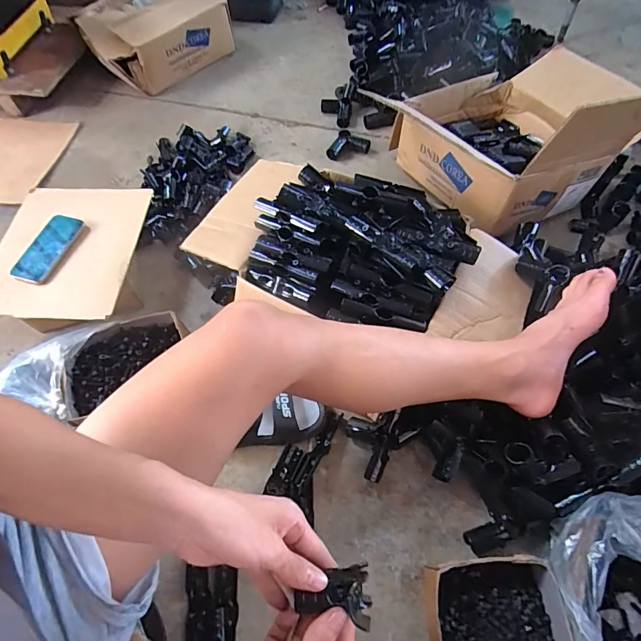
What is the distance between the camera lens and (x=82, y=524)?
31.6 centimetres

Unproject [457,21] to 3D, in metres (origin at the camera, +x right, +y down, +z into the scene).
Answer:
(0.345, -0.756, 1.027)

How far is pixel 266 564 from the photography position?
0.319 m

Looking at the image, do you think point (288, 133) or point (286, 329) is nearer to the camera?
point (286, 329)

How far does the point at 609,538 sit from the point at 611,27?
5.061ft

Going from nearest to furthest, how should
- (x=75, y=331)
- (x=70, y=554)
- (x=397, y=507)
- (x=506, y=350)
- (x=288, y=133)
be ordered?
(x=70, y=554)
(x=506, y=350)
(x=397, y=507)
(x=75, y=331)
(x=288, y=133)

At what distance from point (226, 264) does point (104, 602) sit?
481 millimetres

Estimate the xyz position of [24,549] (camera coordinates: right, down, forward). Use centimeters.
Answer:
(-27.3, 21.1, 37.5)

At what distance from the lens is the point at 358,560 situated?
1.941 feet

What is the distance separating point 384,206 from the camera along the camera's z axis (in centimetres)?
71.1

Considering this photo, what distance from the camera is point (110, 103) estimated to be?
1.197 m

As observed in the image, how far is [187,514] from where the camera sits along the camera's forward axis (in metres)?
0.313

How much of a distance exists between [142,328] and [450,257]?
534 mm

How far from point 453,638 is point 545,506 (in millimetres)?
206

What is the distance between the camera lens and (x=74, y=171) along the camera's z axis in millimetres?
1071

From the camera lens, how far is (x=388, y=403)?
1.783 ft

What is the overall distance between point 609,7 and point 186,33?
137.8 centimetres

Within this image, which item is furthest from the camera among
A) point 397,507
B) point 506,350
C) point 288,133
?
point 288,133

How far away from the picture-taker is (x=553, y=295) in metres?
0.651

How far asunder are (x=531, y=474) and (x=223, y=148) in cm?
93.2

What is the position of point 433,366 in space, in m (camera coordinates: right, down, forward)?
(0.147, 0.060, 0.532)

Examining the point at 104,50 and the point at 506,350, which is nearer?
the point at 506,350

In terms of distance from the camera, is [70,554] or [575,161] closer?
[70,554]
